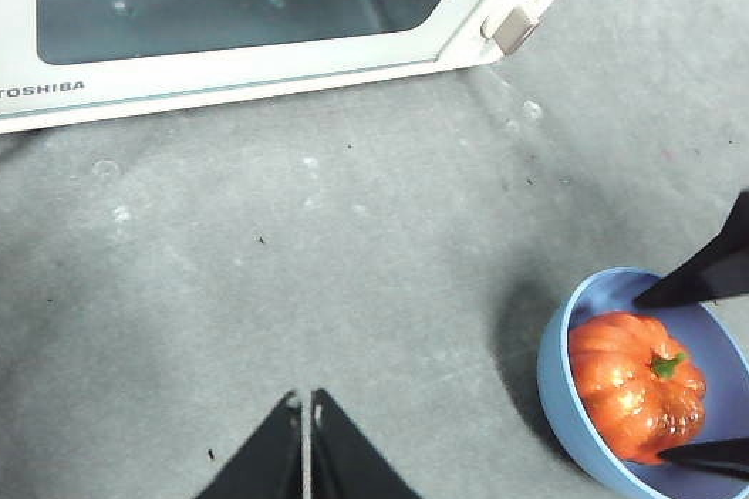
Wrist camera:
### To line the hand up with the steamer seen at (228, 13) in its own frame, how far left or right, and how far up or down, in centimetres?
5.3 left; 7.1 up

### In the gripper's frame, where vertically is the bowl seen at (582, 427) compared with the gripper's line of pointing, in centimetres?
12.7 down

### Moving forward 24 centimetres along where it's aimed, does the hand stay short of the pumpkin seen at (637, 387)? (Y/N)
N

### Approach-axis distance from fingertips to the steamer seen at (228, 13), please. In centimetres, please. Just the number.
34.2

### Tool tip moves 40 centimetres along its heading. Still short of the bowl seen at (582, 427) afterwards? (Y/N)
N

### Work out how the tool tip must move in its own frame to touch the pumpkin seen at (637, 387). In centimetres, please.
17.4 right; 11.6 down; 19.4 forward

